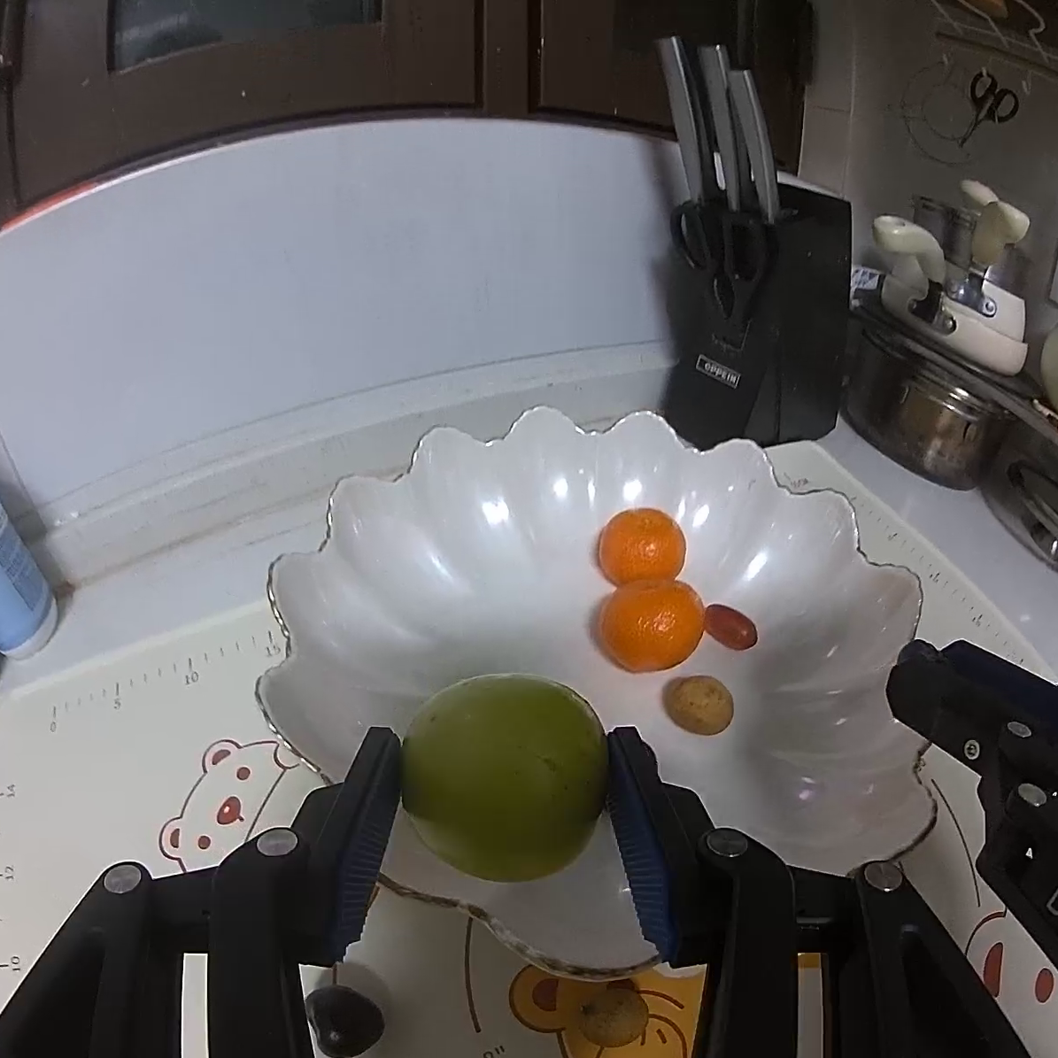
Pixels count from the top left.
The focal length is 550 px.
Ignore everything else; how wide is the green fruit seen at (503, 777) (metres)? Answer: It measures about 0.042 metres.
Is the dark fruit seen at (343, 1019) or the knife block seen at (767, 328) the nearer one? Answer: The dark fruit is nearer.
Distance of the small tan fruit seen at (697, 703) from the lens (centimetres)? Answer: Somewhere near 21.2 centimetres.
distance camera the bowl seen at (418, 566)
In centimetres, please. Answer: The depth is 27.5 centimetres.
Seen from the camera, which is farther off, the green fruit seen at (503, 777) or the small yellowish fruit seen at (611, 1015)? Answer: The more distant is the small yellowish fruit.
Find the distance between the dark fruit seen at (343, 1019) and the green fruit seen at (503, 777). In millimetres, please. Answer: I get 120 millimetres.
